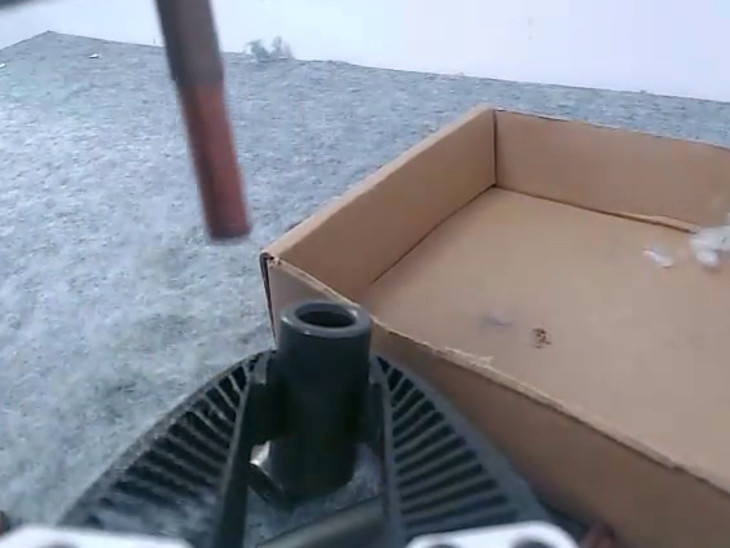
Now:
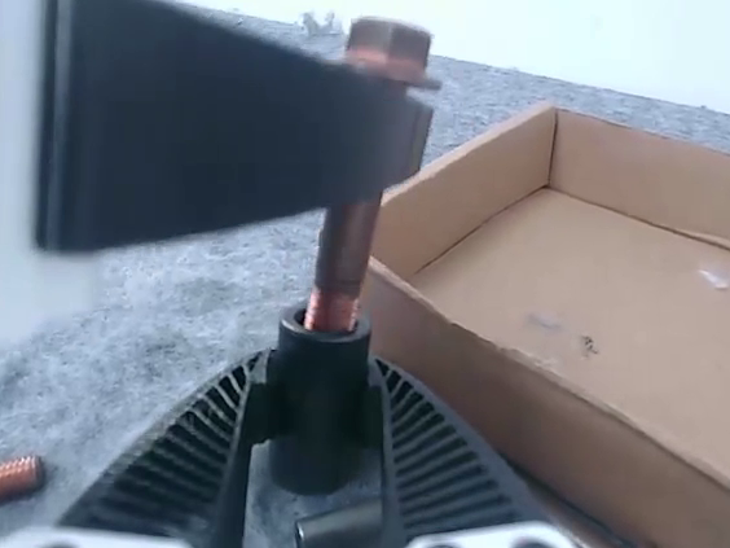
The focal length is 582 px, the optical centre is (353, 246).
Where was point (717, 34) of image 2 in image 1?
[648, 20]
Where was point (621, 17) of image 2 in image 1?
[555, 14]
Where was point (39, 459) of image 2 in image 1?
[1, 513]
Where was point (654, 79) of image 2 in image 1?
[594, 70]
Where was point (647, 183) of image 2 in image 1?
[589, 172]
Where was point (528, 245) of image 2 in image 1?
[480, 245]
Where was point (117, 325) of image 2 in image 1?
[75, 371]
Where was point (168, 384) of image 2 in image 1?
[130, 423]
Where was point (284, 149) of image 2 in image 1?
moved
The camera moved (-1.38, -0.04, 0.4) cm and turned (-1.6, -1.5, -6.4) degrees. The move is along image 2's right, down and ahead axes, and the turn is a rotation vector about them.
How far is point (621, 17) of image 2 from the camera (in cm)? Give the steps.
Match in image 1: (555, 14)
Lens distortion: small
Corrected for the turn = (555, 14) rotated by (1.6, 1.5, 6.4) degrees = (601, 18)
Shift in x = 601 - 621 = -20 px
Pixels from centre = 601 - 353 = 248 px
Depth = (focal length * move right - pixels from centre * move ahead) / shift = (582 * (-1.38) - 248 * 0.4) / (-20) = (-803.16 - 99.2) / (-20) = -902.36 / (-20) = 45.1 cm
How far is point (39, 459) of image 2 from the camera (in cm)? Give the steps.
Match in image 1: (1, 513)
Lens distortion: small
Corrected for the turn = (1, 513) rotated by (1.6, 1.5, 6.4) degrees = (0, 451)
Shift in x = 0 - 39 = -39 px
Pixels from centre = 0 - 353 = -353 px
Depth = (focal length * move right - pixels from centre * move ahead) / shift = (582 * (-1.38) - (-353) * 0.4) / (-39) = (-803.16 - (-141.2)) / (-39) = -661.96 / (-39) = 17.0 cm
